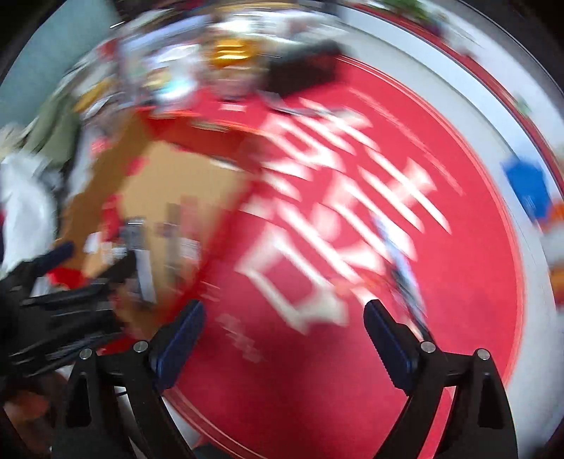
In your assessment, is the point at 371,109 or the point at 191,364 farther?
the point at 371,109

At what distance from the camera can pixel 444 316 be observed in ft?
0.71

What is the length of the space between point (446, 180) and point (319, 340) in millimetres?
302

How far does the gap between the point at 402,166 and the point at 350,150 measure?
8.2cm

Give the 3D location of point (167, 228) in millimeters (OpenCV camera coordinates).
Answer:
(-159, -18, 265)

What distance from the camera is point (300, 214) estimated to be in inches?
10.32

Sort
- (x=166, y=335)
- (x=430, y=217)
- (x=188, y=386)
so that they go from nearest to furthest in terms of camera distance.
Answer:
(x=166, y=335)
(x=188, y=386)
(x=430, y=217)

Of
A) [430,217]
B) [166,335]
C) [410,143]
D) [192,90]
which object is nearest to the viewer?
[166,335]

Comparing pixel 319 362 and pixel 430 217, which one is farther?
pixel 430 217

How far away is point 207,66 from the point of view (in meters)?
0.26

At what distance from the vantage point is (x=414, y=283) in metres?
0.23

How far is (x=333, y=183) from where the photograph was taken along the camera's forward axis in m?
0.27

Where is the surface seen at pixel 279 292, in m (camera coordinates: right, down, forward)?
(-0.006, 0.057, 0.241)

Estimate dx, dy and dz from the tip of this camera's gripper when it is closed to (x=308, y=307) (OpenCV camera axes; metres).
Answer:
(0.026, 0.037, 0.106)

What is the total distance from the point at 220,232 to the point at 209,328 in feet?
0.39

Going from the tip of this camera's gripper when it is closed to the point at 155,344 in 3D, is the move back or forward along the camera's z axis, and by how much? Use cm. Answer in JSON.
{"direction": "back", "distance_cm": 5.8}

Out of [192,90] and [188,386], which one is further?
[192,90]

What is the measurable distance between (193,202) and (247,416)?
0.947 feet

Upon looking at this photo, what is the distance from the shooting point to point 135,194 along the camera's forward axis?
0.28 m

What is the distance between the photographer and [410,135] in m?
0.29

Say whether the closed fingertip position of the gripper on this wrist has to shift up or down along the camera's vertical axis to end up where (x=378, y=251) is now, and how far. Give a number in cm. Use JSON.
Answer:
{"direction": "up", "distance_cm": 2.4}

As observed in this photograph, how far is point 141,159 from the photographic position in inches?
11.92

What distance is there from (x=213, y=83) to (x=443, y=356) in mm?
429

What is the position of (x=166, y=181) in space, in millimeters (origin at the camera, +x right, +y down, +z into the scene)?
(-177, -90, 285)

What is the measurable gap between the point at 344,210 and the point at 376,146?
4.86 inches

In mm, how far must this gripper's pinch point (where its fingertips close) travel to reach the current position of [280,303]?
114

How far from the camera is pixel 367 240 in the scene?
0.819 feet
